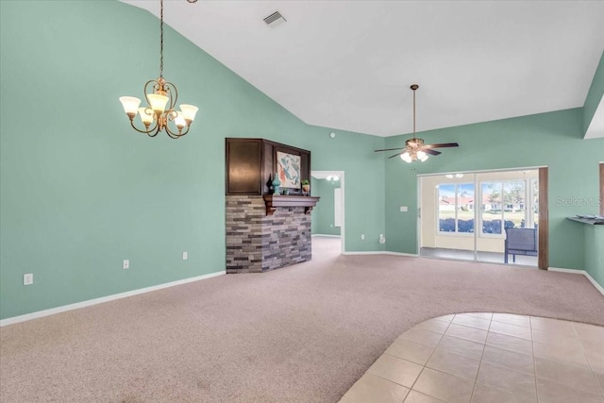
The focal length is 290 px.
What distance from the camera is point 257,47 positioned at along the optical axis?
4590 mm

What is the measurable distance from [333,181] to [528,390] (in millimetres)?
9664

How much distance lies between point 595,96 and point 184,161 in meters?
6.06

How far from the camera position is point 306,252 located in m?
6.45

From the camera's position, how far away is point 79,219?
11.9 ft

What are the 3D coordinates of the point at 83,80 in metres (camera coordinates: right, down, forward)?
(-2.78, -1.54, 3.64)

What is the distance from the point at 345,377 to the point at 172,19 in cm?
523

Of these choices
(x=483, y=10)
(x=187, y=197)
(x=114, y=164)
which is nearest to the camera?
(x=483, y=10)

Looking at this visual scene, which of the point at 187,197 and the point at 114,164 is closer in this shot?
the point at 114,164

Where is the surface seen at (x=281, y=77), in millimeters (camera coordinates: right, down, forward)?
(-377, -2296, 5305)

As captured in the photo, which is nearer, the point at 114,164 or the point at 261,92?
the point at 114,164

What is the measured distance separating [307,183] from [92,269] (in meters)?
4.13

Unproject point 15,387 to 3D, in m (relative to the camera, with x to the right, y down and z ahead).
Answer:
(-2.04, 1.32, 2.03)

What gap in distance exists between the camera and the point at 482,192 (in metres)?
6.55

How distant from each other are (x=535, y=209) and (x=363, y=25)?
5.11 m

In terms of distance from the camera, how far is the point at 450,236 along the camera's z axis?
302 inches

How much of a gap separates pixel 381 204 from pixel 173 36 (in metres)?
5.65

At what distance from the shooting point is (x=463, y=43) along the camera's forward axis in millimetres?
3758

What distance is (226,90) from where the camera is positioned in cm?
531

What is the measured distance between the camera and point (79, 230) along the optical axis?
3631 mm

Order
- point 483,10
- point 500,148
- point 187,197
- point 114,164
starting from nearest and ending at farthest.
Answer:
point 483,10, point 114,164, point 187,197, point 500,148

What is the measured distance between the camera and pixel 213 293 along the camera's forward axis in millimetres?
4168
